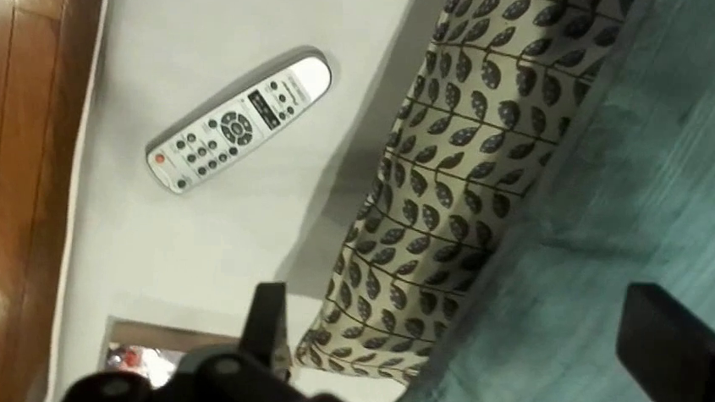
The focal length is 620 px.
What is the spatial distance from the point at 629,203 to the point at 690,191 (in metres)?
0.028

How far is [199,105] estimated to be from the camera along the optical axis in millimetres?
517

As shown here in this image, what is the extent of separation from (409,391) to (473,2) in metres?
0.274

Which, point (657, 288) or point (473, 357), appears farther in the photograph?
point (473, 357)

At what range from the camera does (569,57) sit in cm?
42.2

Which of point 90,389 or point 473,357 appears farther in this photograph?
point 473,357

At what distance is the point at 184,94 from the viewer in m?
0.512

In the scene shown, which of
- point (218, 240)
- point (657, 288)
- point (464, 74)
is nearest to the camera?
point (657, 288)

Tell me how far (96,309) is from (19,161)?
1.863 ft

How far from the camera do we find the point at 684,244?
1.074 feet

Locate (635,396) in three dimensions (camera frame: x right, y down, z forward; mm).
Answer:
(164, 116, 367)

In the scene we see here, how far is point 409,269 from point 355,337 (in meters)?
0.069

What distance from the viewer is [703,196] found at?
320 millimetres

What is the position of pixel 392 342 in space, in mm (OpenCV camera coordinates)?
(27, 109, 474)

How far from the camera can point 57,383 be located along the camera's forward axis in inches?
23.49

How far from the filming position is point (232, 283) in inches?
22.83

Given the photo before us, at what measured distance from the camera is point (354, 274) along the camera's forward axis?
0.472 m

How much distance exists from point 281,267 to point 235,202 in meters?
0.077

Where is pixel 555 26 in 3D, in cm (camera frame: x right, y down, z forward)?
(12.9, -11.3, 41.9)

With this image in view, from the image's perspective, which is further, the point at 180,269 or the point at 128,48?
the point at 180,269

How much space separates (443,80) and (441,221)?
102 millimetres

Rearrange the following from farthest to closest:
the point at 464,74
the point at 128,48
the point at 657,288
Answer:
the point at 128,48
the point at 464,74
the point at 657,288

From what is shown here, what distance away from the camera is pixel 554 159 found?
0.379m
